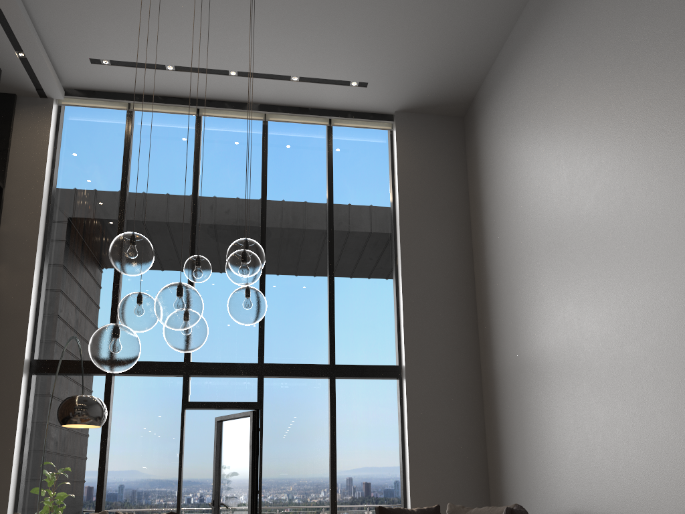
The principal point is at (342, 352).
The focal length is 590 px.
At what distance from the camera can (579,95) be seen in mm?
5067

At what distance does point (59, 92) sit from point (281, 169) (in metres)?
2.79

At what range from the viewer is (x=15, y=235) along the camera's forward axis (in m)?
6.71

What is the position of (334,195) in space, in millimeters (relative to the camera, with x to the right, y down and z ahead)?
(-101, -2062, 7712)

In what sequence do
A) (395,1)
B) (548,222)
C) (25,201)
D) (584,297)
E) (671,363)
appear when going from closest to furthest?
(671,363) → (584,297) → (548,222) → (395,1) → (25,201)

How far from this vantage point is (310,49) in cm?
671

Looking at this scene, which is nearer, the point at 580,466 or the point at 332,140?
the point at 580,466

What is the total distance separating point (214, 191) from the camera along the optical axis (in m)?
7.48

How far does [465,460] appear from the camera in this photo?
6877mm

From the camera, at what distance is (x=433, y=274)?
7365 millimetres

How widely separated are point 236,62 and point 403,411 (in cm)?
458

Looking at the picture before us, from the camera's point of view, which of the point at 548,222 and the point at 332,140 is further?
the point at 332,140

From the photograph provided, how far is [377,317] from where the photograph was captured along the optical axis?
24.3 ft

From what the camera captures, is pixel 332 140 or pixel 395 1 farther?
pixel 332 140

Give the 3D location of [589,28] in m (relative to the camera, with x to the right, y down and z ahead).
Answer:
(2.08, -2.73, 4.93)

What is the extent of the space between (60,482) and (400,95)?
20.3 feet

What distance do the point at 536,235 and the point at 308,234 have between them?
2.95 m

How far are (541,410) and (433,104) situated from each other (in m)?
4.40

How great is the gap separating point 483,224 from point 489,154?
0.83m

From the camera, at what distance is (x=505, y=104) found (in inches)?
260

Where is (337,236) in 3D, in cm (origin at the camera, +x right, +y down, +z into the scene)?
(-7, -150, 759)

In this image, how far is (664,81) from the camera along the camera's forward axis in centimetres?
400

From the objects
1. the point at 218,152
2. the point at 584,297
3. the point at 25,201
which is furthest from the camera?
the point at 218,152
